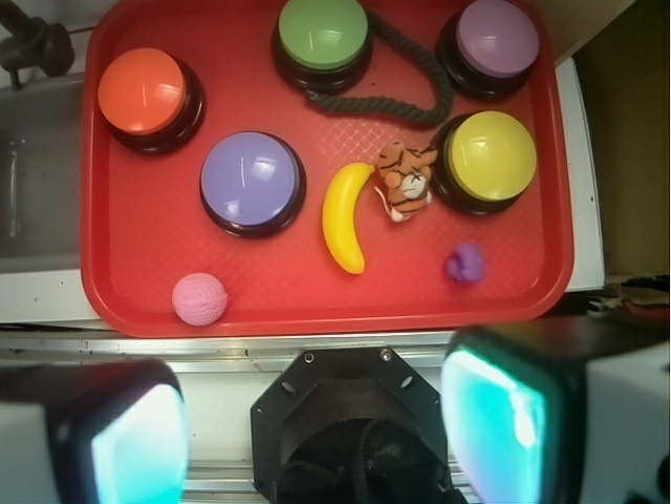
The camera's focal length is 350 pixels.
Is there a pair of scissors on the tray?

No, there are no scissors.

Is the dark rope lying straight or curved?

The dark rope is lying in a curve.

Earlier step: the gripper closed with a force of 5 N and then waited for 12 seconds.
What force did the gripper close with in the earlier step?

The gripper closed with a force of 5 N.

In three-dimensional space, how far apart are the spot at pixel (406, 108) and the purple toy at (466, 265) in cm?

13.7

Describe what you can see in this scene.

A red tray holds several round coloured buttons with black bases, along with a yellow banana, a small tiger figure, a pink ball, a small purple object and a dark rope. Part of a grey sink is visible on the left. Parts of the gripper show at the bottom of the view, with a bluish-green glow on both sides.

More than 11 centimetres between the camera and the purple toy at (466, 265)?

Yep

